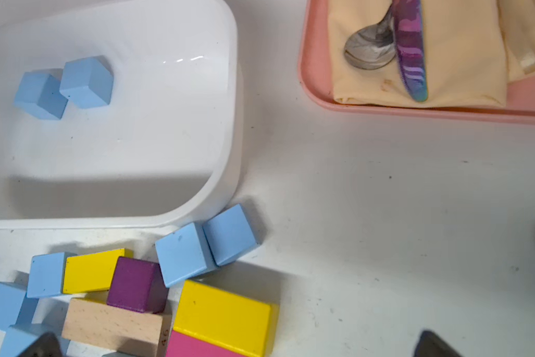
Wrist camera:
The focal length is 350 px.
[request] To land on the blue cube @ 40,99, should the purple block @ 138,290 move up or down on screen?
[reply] up
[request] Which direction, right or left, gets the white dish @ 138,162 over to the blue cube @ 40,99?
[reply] left
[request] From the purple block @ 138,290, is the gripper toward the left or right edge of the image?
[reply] right
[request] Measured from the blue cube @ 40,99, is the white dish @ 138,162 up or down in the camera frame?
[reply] down
